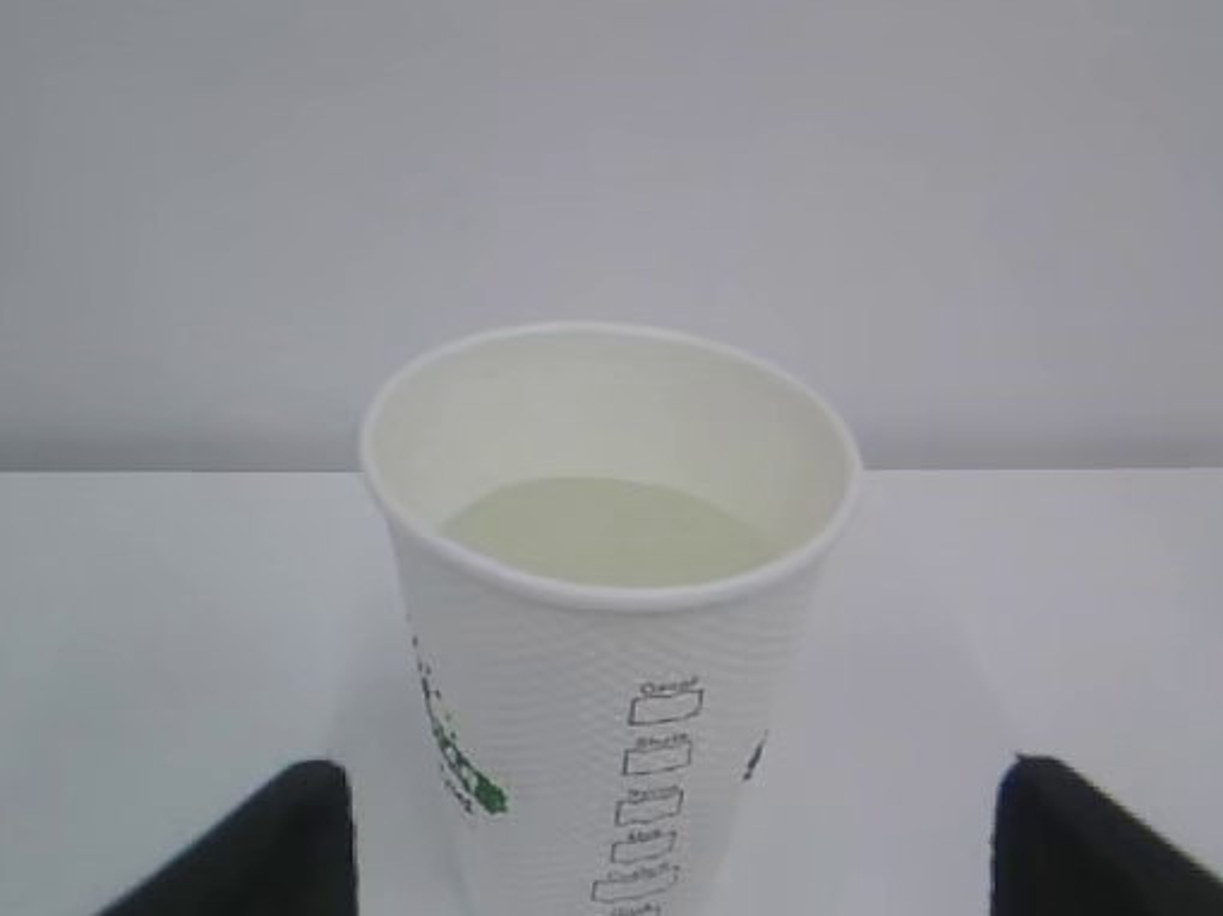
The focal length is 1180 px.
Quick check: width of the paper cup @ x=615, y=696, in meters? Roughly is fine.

I'd say 0.07 m.

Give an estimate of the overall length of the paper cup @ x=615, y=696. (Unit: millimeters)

Around 117 mm long.

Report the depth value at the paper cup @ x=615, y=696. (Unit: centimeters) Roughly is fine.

I'd say 18 cm.

